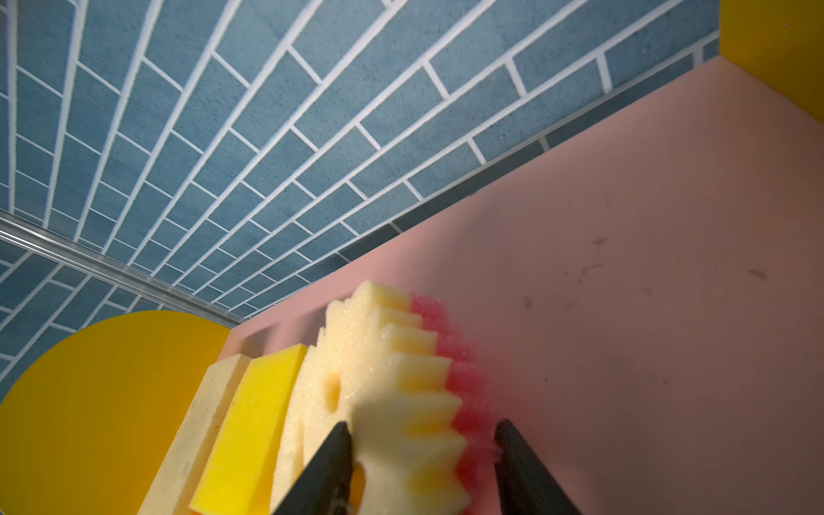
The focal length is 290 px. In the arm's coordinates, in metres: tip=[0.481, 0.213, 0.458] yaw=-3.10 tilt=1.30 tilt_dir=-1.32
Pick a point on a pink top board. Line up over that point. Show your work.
Pink top board: at (628, 272)
Spot straight below the gripper: (416, 435)
Error right in the image: about 0.079 m
Error up in the image: about 0.049 m
Image right, in the arm's axes = (cos(yaw), sin(yaw)) = (cos(-3.10), sin(-3.10)) = (-0.999, -0.042)
Image up, in the arm's axes = (-sin(yaw), cos(yaw)) = (0.042, -0.999)
Move = error right * image right + error up * image up = 0.079 * (-0.999, -0.042) + 0.049 * (0.042, -0.999) = (-0.077, -0.052) m
Goal = tip + move = (0.481, 0.213) + (-0.077, -0.052) = (0.404, 0.161) m
Distance to move = sqrt((-0.077)^2 + (-0.052)^2) = 0.093 m
Lined up to begin with (within 0.02 m)? 0.093 >= 0.02, so no
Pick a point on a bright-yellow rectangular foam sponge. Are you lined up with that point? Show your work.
Bright-yellow rectangular foam sponge: at (233, 490)
Spot straight below the gripper: (416, 435)
Error right in the image: about -0.130 m
Error up in the image: about -0.001 m
Image right, in the arm's axes = (cos(yaw), sin(yaw)) = (cos(-3.10), sin(-3.10)) = (-0.999, -0.042)
Image up, in the arm's axes = (-sin(yaw), cos(yaw)) = (0.042, -0.999)
Move = error right * image right + error up * image up = -0.130 * (-0.999, -0.042) + (-0.001) * (0.042, -0.999) = (0.130, 0.006) m
Goal = tip + move = (0.481, 0.213) + (0.130, 0.006) = (0.611, 0.219) m
Distance to move = sqrt(0.130^2 + 0.006^2) = 0.130 m
Lined up (within 0.02 m)? 0.130 >= 0.02, so no
